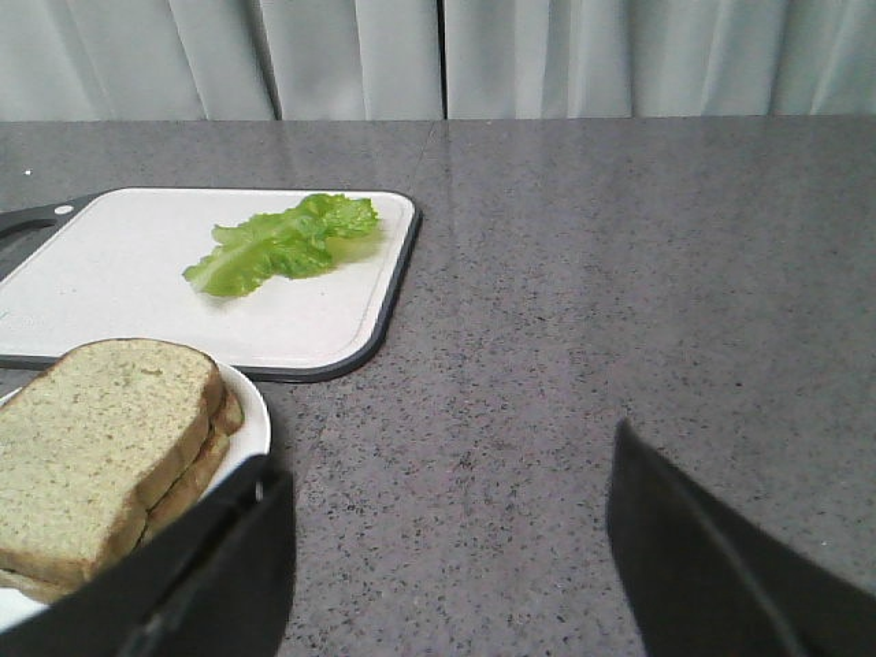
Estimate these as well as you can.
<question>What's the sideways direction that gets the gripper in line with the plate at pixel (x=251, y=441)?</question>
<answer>Left</answer>
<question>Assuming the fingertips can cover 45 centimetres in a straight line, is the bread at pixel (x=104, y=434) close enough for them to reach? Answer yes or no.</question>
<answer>Yes</answer>
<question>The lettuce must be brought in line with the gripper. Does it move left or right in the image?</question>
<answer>Right</answer>
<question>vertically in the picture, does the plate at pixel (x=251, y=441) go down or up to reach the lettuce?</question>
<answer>Up</answer>
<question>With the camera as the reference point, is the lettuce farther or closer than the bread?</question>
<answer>Farther</answer>
